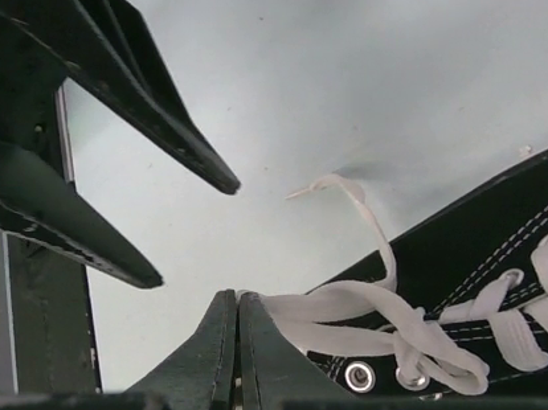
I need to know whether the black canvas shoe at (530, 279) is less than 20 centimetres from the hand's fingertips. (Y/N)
Y
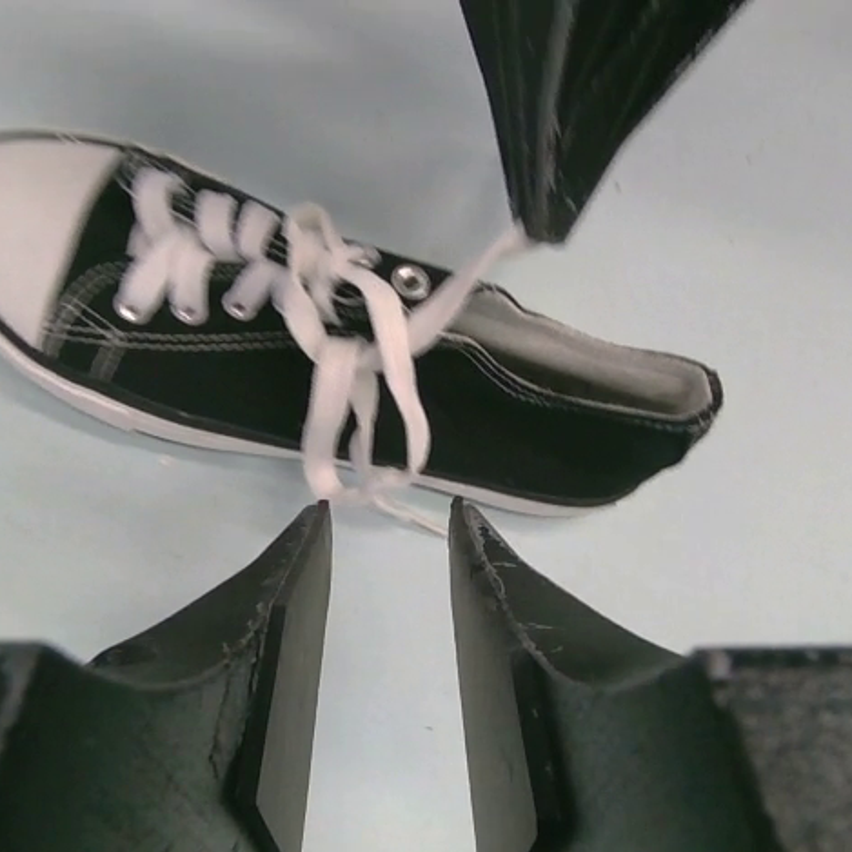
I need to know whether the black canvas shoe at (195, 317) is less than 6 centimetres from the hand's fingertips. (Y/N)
N
